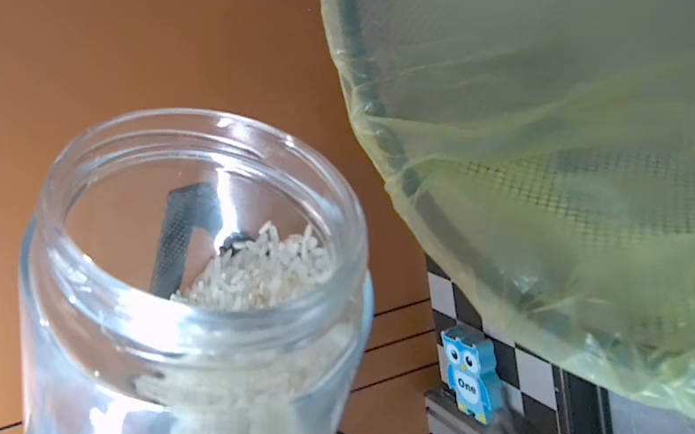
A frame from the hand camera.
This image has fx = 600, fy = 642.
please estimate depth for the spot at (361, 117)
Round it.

I'd say 28 cm.

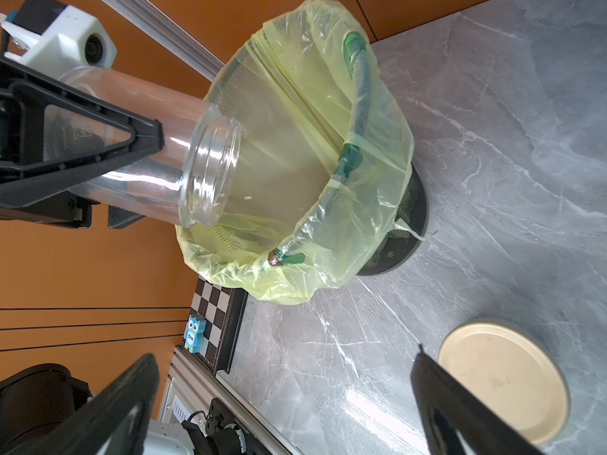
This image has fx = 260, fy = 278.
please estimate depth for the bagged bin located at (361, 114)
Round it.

I'd say 16 cm.

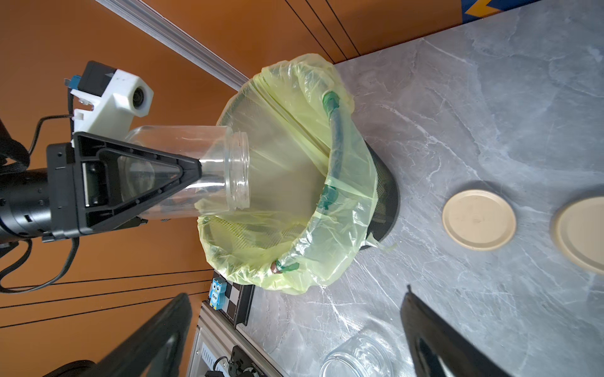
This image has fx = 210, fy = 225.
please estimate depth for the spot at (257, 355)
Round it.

I'd say 53 cm.

